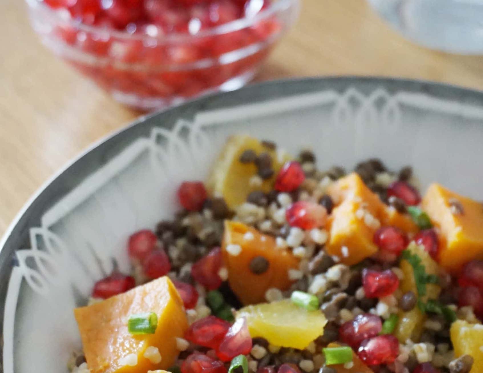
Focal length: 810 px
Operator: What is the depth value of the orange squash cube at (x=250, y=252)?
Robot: It's roughly 21 centimetres from the lens.
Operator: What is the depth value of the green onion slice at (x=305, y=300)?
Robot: It's roughly 20 centimetres from the lens.
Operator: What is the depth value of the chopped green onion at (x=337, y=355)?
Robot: It's roughly 19 centimetres from the lens.
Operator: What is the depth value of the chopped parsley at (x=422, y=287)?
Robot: It's roughly 20 centimetres from the lens.
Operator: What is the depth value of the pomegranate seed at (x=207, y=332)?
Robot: It's roughly 19 centimetres from the lens.
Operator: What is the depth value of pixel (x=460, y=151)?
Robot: It's roughly 23 centimetres from the lens.
